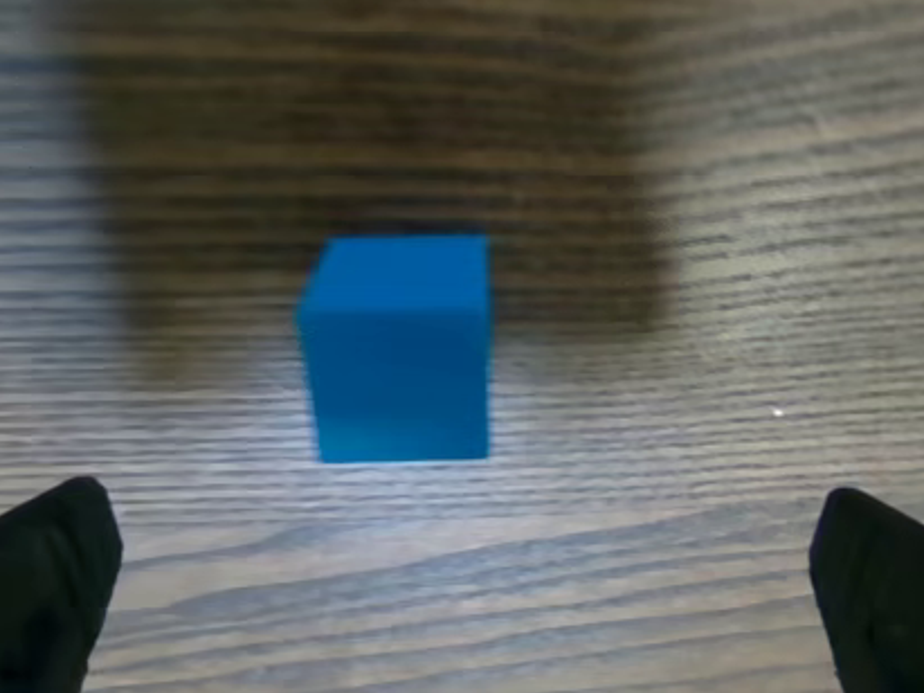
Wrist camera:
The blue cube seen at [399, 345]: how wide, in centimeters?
about 2.6 centimeters
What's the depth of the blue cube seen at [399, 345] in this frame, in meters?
about 0.099 meters
